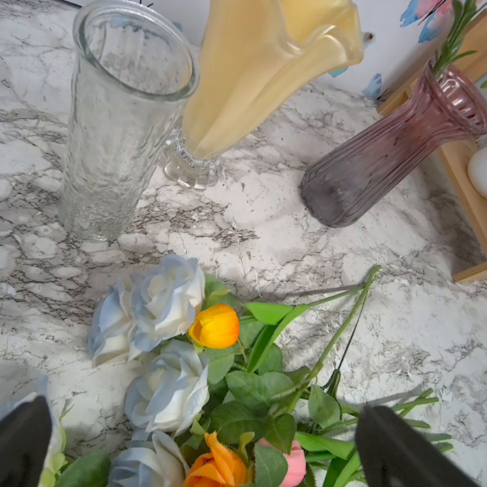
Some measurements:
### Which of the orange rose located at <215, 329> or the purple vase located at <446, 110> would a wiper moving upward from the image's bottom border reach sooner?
the orange rose

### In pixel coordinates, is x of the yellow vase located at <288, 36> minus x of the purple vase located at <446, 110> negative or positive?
negative

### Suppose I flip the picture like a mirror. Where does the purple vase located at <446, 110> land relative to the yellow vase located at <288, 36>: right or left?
left

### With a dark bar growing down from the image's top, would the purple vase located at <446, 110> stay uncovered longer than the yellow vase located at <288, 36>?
yes

